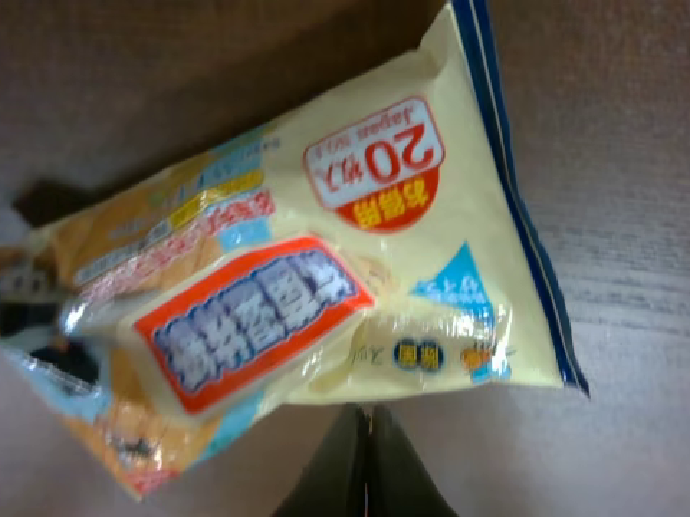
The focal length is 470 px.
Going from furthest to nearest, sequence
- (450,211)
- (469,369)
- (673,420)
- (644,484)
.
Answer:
(644,484) → (673,420) → (469,369) → (450,211)

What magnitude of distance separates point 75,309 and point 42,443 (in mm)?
139

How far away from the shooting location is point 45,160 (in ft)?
0.59

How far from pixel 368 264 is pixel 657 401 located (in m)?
0.17

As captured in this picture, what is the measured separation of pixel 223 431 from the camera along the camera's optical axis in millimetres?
183

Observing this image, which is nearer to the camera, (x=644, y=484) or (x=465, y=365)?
(x=465, y=365)

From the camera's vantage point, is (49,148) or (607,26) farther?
(49,148)

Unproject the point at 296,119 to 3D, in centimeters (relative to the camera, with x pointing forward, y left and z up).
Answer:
(14.4, 1.5, 4.3)

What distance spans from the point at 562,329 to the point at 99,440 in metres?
0.18

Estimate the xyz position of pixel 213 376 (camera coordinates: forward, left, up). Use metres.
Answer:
(0.177, 0.049, -0.044)

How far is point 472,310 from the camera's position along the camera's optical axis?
0.496 ft

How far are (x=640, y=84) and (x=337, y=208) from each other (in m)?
0.11

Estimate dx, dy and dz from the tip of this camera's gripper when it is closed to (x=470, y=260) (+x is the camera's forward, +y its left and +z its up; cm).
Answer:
(4.7, -3.5, 3.4)

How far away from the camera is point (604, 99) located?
153 millimetres

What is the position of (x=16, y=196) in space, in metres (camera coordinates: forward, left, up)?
(0.190, 0.130, 0.025)

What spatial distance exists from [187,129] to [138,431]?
0.382 feet

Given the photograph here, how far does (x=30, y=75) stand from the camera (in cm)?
16.7

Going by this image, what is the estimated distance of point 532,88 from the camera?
15.4 cm

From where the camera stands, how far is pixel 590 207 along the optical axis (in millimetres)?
171

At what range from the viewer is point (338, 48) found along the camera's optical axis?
6.05 inches

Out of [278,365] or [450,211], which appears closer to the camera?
[450,211]

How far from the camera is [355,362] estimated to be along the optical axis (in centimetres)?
18.0

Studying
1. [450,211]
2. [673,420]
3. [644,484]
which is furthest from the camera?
[644,484]

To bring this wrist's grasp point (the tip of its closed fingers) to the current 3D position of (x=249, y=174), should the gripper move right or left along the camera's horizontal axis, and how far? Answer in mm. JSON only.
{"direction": "left", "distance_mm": 33}

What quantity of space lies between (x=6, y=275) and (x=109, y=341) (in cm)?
4.5

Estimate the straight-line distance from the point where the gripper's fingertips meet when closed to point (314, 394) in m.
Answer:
0.10

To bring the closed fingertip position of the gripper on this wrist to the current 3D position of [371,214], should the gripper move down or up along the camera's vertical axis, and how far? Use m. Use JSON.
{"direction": "up", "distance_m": 0.047}
